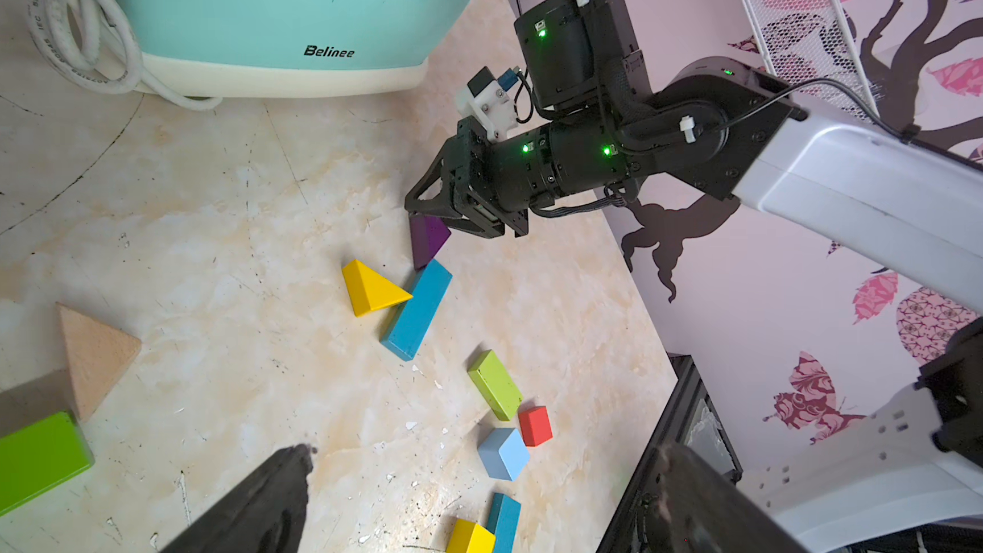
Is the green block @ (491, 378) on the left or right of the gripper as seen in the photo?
In this image, the green block @ (491, 378) sits on the gripper's right.
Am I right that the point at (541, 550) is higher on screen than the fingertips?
No.
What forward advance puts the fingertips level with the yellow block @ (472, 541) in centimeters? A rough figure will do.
The approach-axis offset between the TCP and the yellow block @ (472, 541) is 11 centimeters.
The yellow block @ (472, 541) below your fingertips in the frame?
Yes.
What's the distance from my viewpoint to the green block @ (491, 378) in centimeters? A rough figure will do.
The green block @ (491, 378) lies at roughly 37 centimeters from the camera.
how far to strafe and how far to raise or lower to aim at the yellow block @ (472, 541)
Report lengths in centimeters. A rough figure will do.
You point straight at the yellow block @ (472, 541) after moving 0 centimeters to the left and 24 centimeters down.
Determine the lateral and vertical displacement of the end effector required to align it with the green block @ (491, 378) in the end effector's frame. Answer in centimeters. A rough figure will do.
Aligning the claw with the green block @ (491, 378) in the gripper frame takes 1 centimeter to the right and 18 centimeters down.
